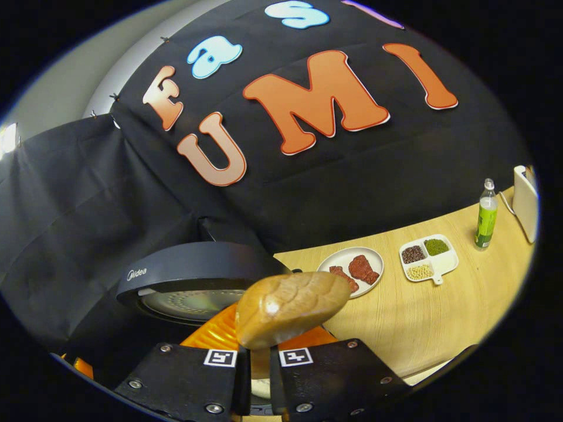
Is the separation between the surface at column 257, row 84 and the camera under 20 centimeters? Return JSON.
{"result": false}
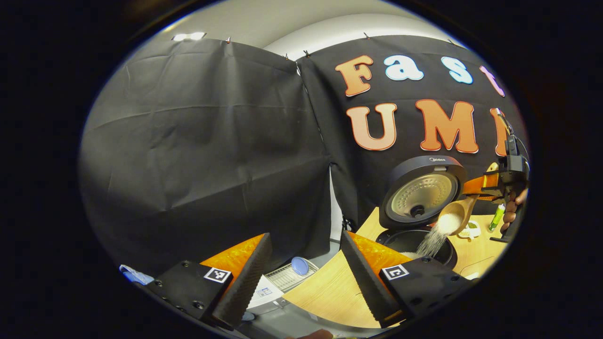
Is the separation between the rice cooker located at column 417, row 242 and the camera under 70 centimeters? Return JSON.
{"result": true}
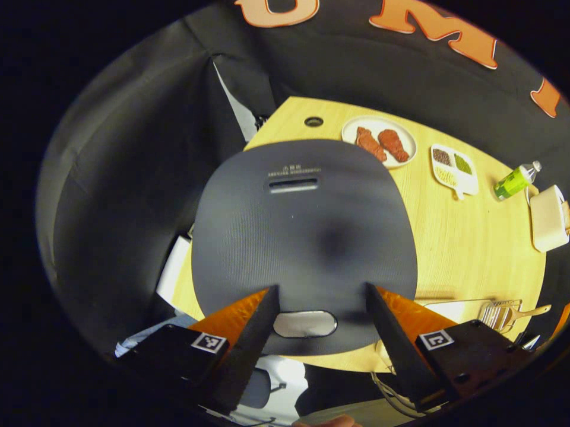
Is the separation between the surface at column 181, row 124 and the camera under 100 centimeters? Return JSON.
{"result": true}
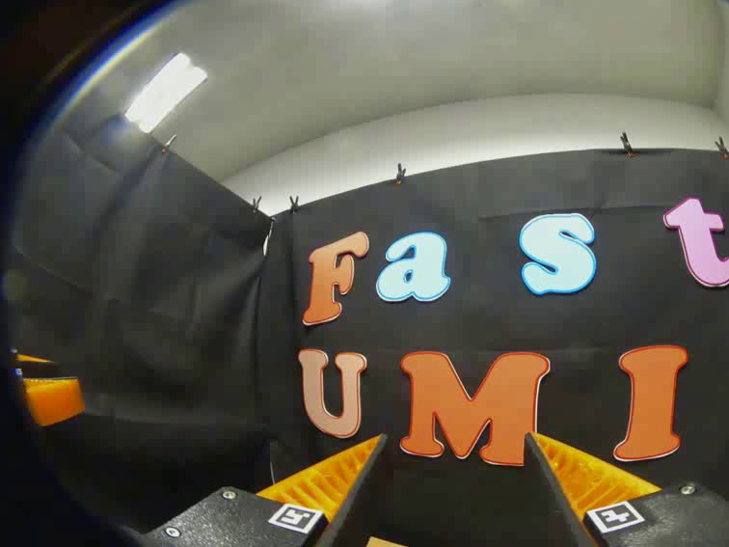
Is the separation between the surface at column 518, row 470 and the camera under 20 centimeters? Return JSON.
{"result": false}
